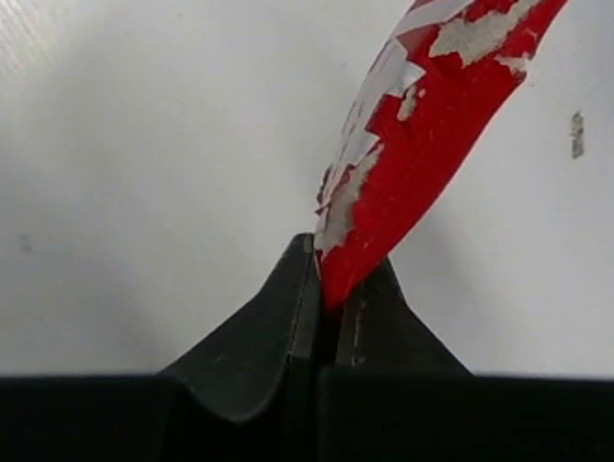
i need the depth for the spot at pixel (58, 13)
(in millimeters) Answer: 323
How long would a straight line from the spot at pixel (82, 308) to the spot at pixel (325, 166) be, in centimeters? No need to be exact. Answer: 14
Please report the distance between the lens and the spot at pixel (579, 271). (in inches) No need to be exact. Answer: 19
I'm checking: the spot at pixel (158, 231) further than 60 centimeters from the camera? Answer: No.
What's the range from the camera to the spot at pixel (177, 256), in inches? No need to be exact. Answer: 15
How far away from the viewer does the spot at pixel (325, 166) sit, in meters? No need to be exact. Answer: 0.39
